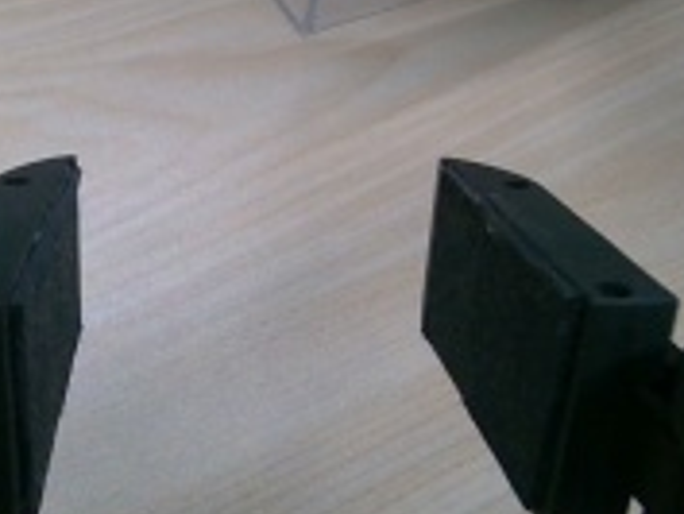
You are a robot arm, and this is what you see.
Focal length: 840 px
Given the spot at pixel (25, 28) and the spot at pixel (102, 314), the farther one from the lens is the spot at pixel (25, 28).
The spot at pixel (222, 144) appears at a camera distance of 18.5 centimetres.
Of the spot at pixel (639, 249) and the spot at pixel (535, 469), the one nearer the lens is the spot at pixel (535, 469).
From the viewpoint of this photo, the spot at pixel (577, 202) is 20.0 centimetres away.
